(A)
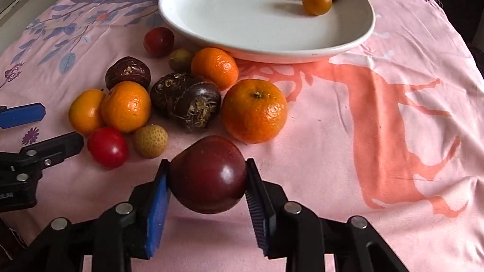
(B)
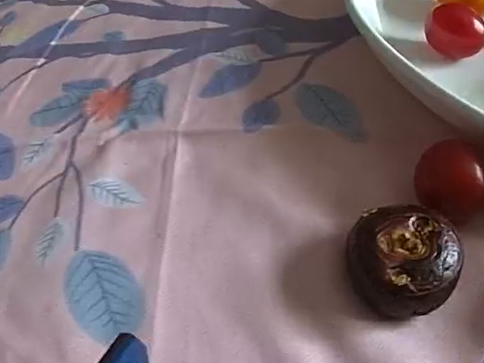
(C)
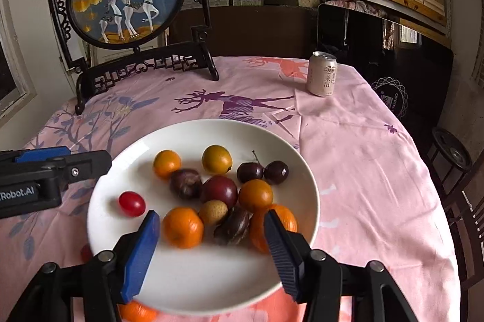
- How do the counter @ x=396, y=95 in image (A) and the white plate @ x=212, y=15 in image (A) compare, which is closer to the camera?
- Closer: the counter
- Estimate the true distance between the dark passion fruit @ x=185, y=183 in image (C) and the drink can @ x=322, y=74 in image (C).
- 13.9 in
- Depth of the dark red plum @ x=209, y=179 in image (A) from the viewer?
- Its depth is about 3.8 in.
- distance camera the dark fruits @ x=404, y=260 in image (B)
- It's about 5.9 in away.
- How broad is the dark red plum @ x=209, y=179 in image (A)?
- Close to 1.5 in.
